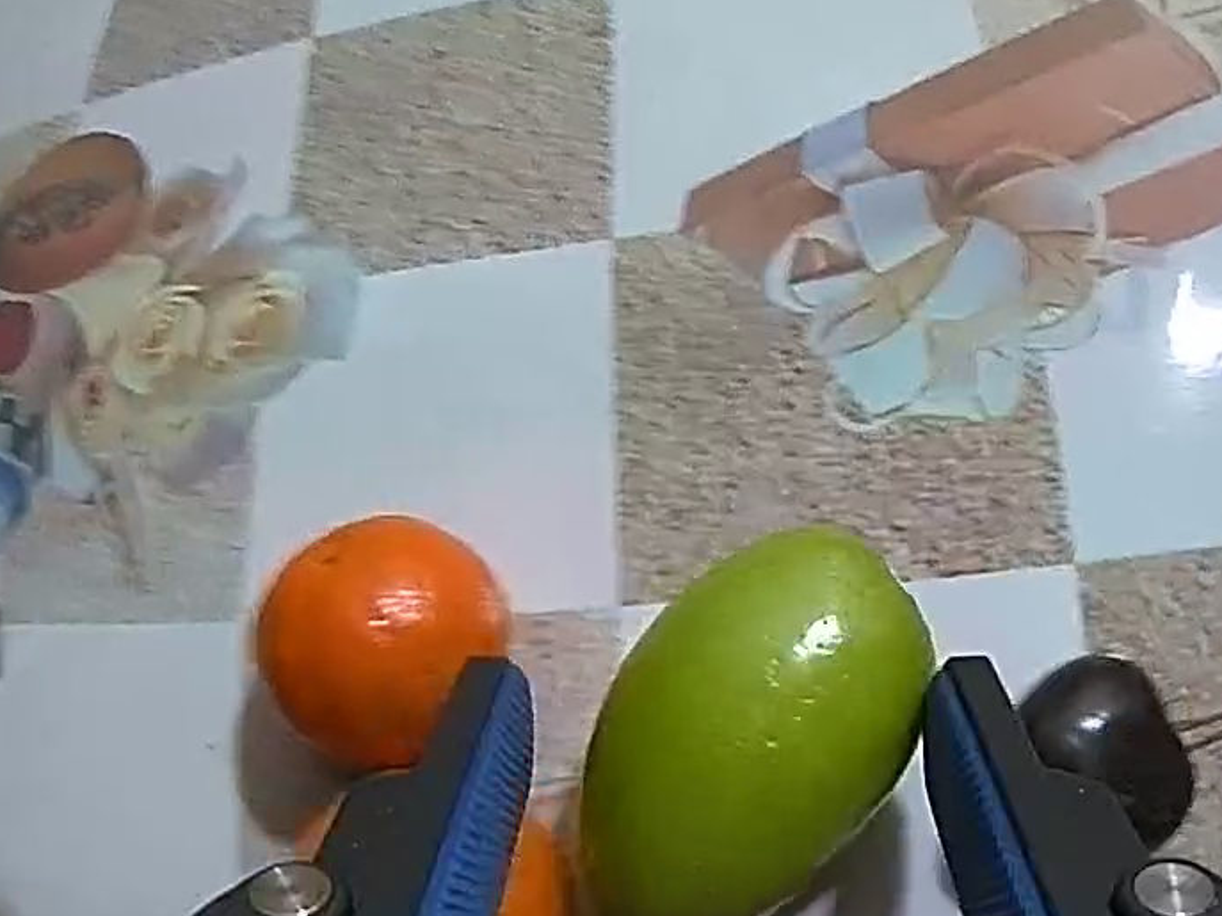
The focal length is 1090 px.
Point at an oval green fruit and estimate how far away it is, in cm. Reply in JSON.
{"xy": [756, 728], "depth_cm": 11.3}
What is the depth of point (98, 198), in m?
0.21
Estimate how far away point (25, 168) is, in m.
0.22
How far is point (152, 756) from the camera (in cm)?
16.6
